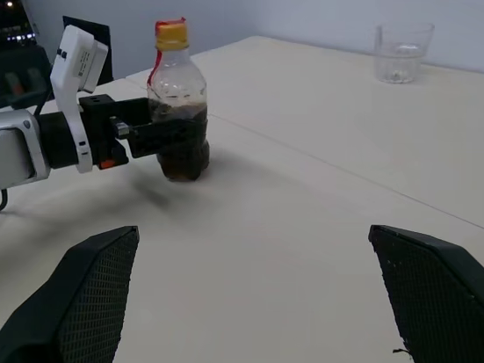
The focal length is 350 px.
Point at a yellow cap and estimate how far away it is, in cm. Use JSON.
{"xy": [169, 32], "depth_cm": 29.0}
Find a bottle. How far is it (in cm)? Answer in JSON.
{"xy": [176, 81], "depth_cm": 30.3}
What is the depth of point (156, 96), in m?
0.306
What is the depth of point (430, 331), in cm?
7.5
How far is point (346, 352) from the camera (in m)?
0.204
